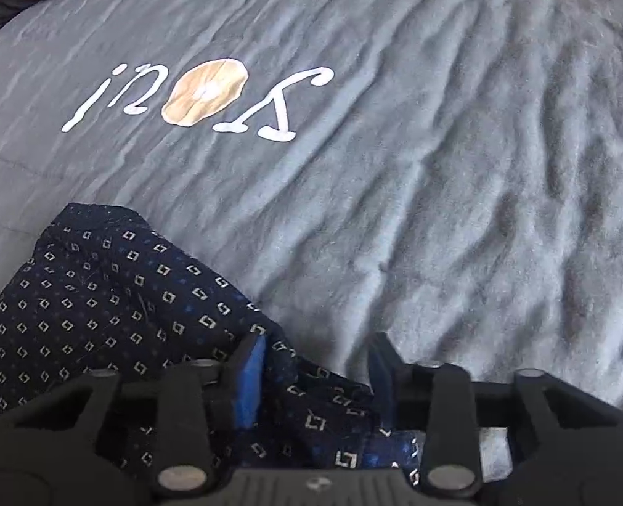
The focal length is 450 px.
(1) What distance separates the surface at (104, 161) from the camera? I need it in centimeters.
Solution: Depth: 27.6 cm.
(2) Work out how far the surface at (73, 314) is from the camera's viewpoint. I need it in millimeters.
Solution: Maybe 179 mm.
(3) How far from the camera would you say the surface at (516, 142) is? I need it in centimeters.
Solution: I'd say 20.3 cm.
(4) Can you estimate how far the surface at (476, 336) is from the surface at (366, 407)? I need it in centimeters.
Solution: It's about 6.3 cm.
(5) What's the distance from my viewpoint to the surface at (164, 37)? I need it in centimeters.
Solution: 33.3 cm, roughly.
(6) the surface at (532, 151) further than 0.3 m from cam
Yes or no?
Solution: no
